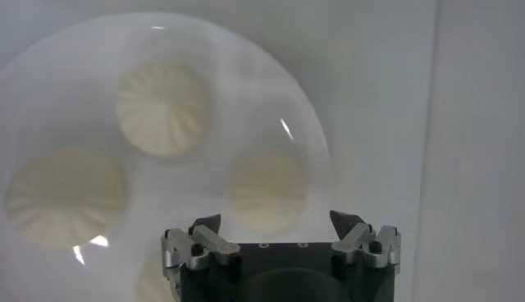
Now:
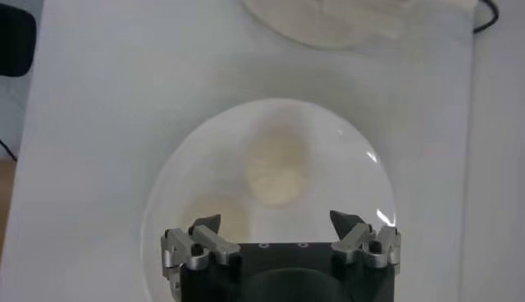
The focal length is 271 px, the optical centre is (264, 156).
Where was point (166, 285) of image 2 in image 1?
[3, 263]
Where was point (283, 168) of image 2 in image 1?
[178, 109]
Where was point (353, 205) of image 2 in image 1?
[278, 159]
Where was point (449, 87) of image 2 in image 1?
[407, 18]
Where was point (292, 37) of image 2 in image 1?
out of view
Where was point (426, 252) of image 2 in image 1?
[375, 218]
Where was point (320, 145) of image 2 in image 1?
[229, 80]
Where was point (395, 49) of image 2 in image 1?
out of view
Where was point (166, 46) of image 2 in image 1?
out of view
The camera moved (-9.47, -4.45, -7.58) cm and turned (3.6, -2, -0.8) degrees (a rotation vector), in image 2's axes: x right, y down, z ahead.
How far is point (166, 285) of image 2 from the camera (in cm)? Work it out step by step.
Same point in image 1: (3, 263)
Lens distortion: small
Corrected for the turn = (3, 263) rotated by (-3.6, 2, 0.8) degrees = (13, 276)
Disparity in x = 13 - 166 = -153 px
Pixels from centre = 13 - 264 = -251 px
Depth = (focal length · move right - pixels from centre · move ahead) / disparity = (271 · (-9.47) - (-251) · (-7.58)) / (-153) = (-2566.37 - 1902.58) / (-153) = -4468.95 / (-153) = 29.2 cm
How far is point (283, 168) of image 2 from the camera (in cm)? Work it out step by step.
Same point in image 1: (178, 109)
Lens distortion: small
Corrected for the turn = (178, 109) rotated by (-3.6, 2, 0.8) degrees = (190, 126)
Disparity in x = 190 - 283 = -93 px
Pixels from centre = 190 - 264 = -74 px
Depth = (focal length · move right - pixels from centre · move ahead) / disparity = (271 · (-9.47) - (-74) · (-7.58)) / (-93) = (-2566.37 - 560.92) / (-93) = -3127.29 / (-93) = 33.6 cm
